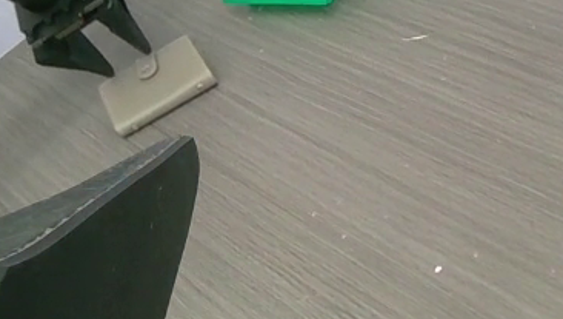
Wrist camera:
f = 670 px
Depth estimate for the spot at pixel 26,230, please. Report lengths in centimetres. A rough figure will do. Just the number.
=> 10
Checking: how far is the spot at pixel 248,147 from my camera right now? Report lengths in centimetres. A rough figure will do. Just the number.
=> 62
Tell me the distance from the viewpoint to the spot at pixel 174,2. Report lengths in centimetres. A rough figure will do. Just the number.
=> 78
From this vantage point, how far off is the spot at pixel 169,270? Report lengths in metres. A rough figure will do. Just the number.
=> 0.14
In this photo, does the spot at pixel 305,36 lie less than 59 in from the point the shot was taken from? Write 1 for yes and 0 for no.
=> 1
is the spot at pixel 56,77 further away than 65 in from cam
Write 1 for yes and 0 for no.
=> 0
